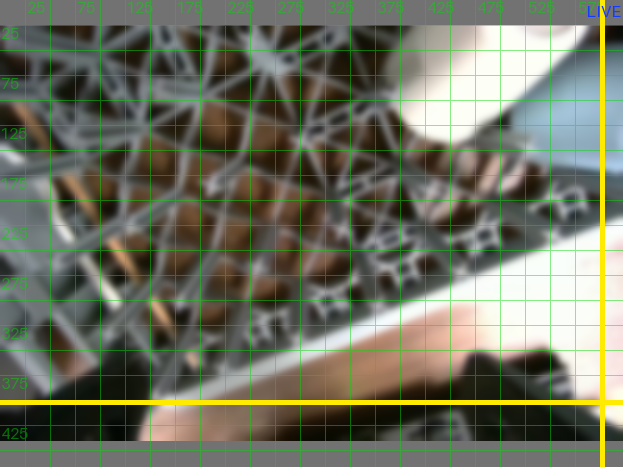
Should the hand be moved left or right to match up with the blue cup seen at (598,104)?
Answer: right
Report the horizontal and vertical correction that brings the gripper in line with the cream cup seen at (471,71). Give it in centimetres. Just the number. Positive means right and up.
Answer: 7.8, 6.7
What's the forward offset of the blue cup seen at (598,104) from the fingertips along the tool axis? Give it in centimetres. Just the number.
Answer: 13.2
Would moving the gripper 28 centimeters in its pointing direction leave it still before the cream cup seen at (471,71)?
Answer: no
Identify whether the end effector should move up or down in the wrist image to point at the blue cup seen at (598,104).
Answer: up
